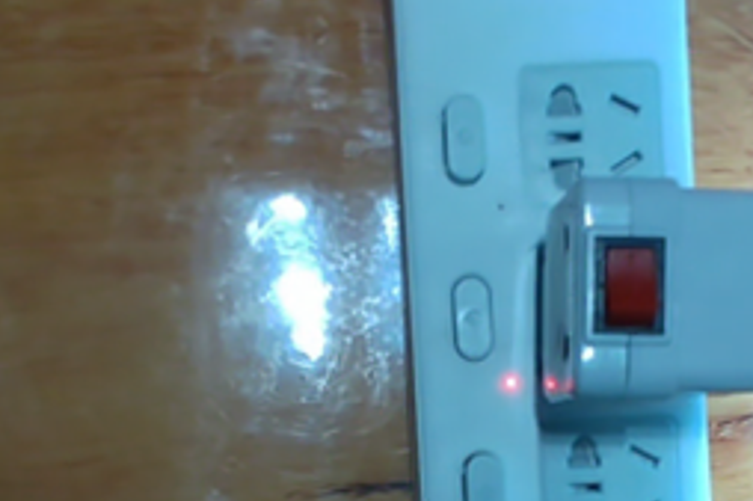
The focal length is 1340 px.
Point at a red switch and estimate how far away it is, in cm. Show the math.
Position in the image: (629, 262)
Opposite edges: (632, 244), (632, 330)
Size in the image = 330 - 244 = 86 px
True size ≈ 1.6 cm
Distance = focal length * true size / size in the image = 1340 * 1.6 / 86 = 24.9 cm
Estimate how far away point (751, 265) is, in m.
0.259
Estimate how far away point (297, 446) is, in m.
0.348
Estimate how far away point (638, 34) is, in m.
0.321
